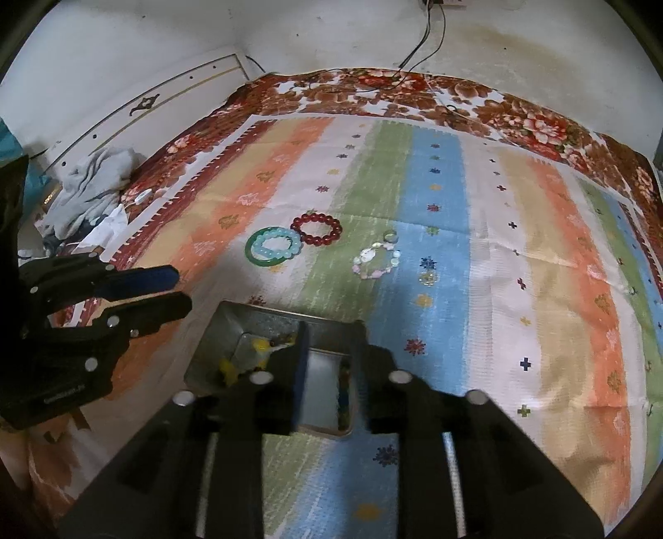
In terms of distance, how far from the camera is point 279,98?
2.619 ft

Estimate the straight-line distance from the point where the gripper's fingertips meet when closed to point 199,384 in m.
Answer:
0.150

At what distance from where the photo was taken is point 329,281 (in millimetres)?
315

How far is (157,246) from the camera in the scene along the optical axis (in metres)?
0.381

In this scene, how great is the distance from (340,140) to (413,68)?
2.080 feet

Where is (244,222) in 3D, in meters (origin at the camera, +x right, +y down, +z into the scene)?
(-0.143, -0.076, 0.398)

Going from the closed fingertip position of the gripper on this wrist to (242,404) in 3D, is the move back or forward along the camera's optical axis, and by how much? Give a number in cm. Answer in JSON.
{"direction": "back", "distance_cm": 6.4}

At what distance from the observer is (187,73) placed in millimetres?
711

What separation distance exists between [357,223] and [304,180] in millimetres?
157

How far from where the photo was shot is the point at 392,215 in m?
0.378

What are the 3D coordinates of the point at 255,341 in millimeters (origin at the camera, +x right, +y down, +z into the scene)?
(-83, 80, 264)

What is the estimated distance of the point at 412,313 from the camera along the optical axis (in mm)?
276

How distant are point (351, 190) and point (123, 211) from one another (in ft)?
1.689

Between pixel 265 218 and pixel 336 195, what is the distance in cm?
12.3

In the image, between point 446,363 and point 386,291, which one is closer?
point 446,363

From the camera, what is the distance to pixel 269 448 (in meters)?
0.191

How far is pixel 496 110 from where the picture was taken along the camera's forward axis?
1.996 ft

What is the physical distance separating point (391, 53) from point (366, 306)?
1.045m

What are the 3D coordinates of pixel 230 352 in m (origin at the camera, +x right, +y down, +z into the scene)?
(-0.106, 0.088, 0.241)

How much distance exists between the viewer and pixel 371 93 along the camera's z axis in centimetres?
73.9

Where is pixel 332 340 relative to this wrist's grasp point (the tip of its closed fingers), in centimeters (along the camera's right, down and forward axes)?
(0.0, 3.2, 10.6)

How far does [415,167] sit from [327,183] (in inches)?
7.07

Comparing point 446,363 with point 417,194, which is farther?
point 417,194

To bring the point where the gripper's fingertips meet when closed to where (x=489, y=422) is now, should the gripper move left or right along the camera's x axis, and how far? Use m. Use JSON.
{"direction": "right", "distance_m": 0.045}

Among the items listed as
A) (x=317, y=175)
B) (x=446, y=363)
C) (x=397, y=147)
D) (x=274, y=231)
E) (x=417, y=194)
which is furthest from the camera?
(x=397, y=147)

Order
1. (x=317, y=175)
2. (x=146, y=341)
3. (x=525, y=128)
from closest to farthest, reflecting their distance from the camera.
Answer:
(x=146, y=341) < (x=317, y=175) < (x=525, y=128)

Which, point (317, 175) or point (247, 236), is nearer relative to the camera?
point (247, 236)
